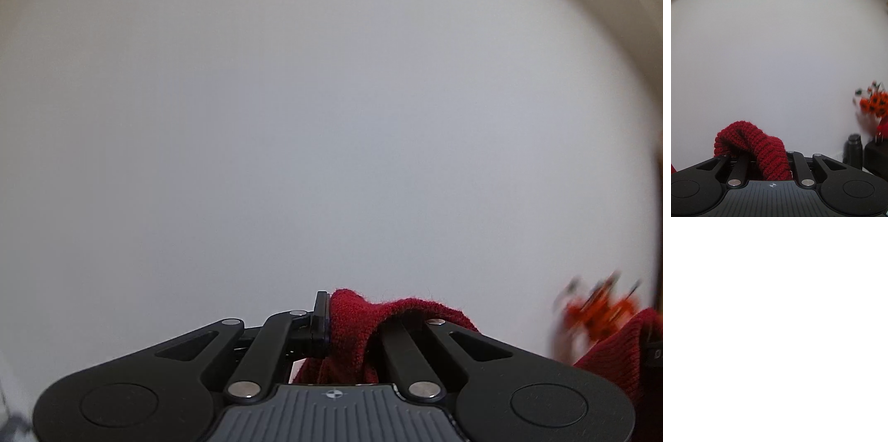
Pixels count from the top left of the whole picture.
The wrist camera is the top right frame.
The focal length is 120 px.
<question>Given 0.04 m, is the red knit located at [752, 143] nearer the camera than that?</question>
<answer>No</answer>
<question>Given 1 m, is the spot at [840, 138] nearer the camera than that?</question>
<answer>Yes</answer>
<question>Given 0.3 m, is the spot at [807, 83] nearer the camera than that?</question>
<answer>No</answer>
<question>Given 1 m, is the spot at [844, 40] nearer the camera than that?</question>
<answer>Yes</answer>
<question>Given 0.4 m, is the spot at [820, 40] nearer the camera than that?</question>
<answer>No</answer>
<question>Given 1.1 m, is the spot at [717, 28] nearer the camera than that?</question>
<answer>Yes</answer>
